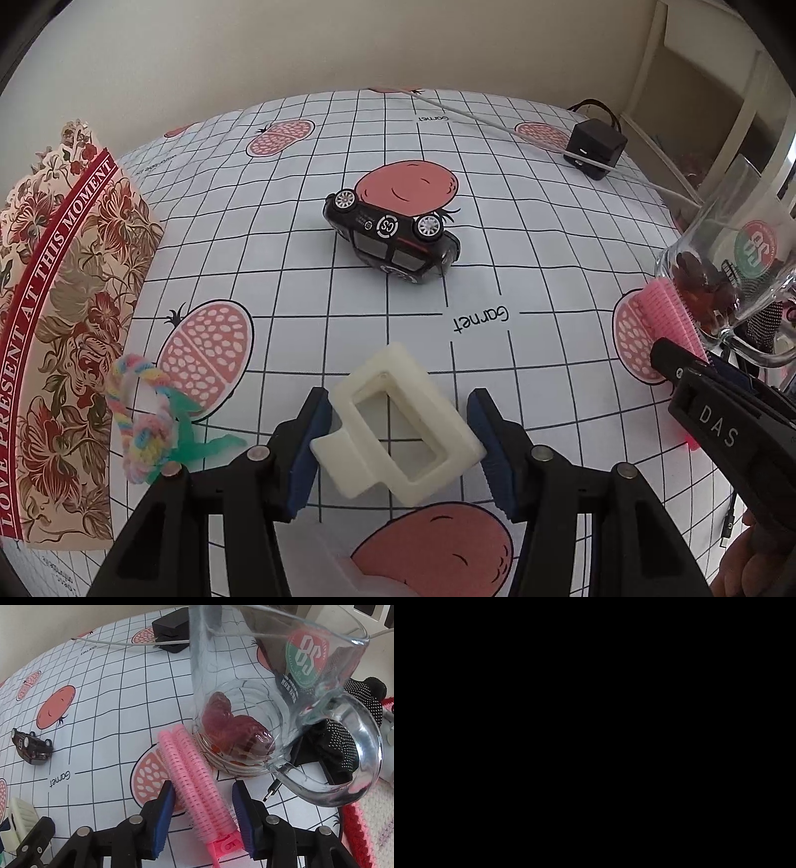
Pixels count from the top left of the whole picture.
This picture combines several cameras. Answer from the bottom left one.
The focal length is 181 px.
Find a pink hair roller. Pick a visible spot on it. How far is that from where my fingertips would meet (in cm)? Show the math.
Where the fingertips would meet: pixel (203, 788), depth: about 12.9 cm
Pink hair roller: pixel (196, 781), depth: about 11.6 cm
Ahead = object depth - fingertip depth = 11.6 - 12.9 = -1.3 cm
Right of the fingertips: about -0.5 cm
Down from the fingertips: about -0.8 cm
Distance = sqrt(ahead^2 + right^2 + down^2) = sqrt((-1.3)^2 + (-0.5)^2 + (-0.8)^2) = 1.6 cm
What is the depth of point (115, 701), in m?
0.169
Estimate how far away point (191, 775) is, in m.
0.119
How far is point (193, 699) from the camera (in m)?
0.168
